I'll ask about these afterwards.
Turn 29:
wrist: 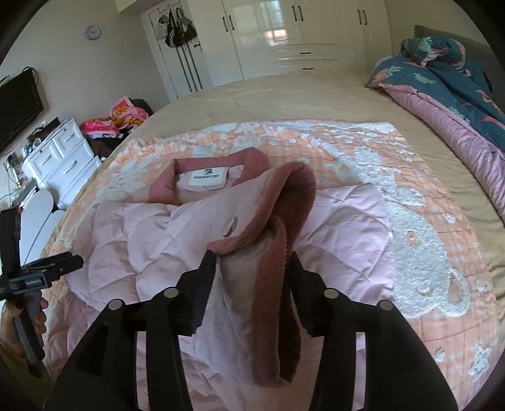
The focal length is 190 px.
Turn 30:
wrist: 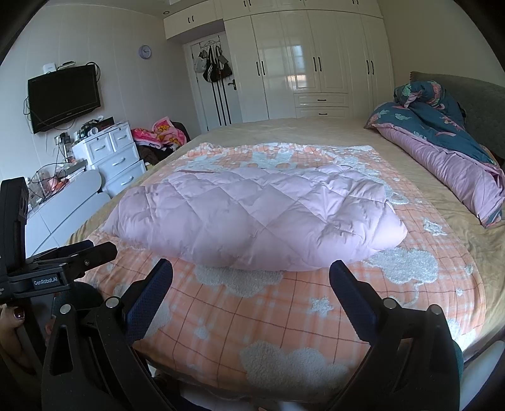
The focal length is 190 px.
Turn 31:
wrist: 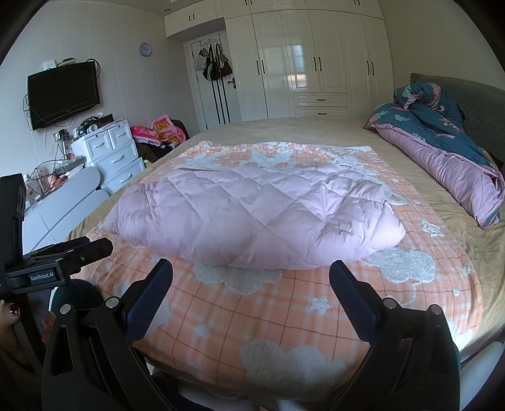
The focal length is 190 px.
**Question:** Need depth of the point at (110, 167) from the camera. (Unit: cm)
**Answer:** ~131.2cm

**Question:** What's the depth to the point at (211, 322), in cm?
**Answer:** ~22.7cm

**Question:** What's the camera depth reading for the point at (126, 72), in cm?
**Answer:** ~153.3cm

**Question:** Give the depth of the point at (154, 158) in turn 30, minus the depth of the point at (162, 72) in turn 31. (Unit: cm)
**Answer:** -50.8cm

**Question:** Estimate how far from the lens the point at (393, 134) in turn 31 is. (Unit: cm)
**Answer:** ~79.2cm

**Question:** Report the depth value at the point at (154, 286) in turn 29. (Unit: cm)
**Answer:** ~16.4cm

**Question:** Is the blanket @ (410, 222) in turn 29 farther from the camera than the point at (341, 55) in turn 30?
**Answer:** No

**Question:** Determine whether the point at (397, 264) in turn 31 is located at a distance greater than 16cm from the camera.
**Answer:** Yes

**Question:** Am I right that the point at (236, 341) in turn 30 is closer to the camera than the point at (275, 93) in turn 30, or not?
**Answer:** Yes

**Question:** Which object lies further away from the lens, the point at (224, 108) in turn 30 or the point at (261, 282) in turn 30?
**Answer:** The point at (224, 108) in turn 30

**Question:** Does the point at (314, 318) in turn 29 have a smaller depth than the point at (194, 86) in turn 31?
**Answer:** Yes

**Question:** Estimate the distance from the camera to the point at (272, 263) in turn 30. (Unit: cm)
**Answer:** ~28.1cm

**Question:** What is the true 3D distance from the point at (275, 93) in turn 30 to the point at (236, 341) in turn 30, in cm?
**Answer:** ~287.7cm

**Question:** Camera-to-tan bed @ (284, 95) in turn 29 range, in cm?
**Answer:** ~76.0cm

